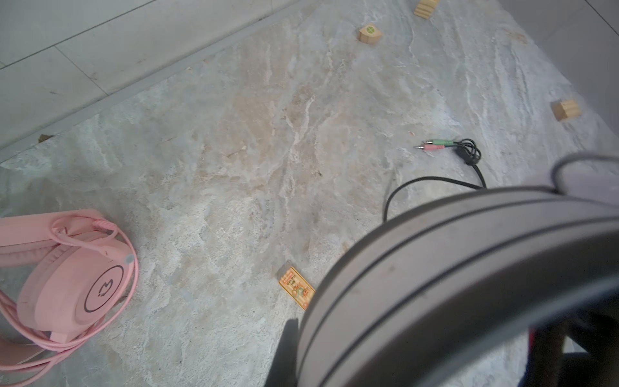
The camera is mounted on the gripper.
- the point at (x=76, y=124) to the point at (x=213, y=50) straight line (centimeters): 24.7
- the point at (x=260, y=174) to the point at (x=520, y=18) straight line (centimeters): 64.0
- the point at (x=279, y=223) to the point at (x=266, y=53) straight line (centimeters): 28.8
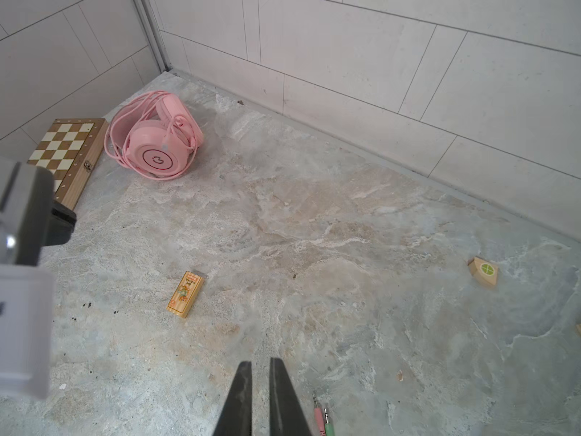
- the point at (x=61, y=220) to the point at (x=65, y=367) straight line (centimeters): 30.7
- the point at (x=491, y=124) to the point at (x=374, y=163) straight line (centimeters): 16.4
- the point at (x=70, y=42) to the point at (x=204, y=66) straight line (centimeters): 28.9
